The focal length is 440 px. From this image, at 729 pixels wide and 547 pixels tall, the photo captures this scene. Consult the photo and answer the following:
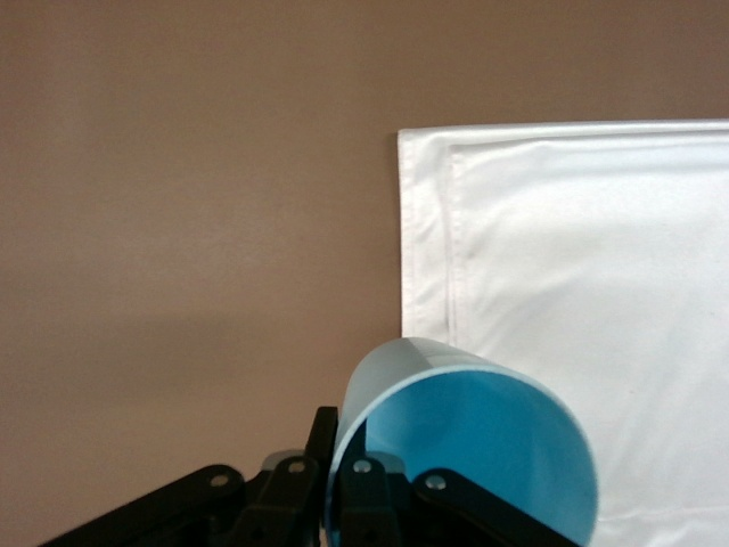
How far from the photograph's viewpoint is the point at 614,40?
0.384 meters

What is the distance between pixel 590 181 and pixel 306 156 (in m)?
0.252

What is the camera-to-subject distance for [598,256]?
395mm

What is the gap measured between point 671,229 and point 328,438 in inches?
15.55

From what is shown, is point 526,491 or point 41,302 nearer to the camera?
point 526,491

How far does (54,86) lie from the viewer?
0.380 metres

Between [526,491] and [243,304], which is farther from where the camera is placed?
[243,304]

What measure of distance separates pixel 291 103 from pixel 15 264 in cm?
28.4

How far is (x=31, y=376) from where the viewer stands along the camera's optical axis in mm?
396

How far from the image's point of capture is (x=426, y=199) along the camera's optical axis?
38.8 cm

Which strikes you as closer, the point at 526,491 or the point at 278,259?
the point at 526,491

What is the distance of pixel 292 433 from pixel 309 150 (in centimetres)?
25.5

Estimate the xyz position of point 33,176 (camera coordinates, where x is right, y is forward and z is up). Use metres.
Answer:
(-0.294, 0.385, 0.090)

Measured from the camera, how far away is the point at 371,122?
38.6 cm

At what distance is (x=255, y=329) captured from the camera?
0.397m

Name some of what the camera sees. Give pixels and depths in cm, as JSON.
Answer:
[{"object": "cup", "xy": [478, 440], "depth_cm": 18.6}]

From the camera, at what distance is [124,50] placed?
14.93 inches

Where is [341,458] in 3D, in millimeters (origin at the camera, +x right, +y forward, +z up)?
(-8, 125, -51)
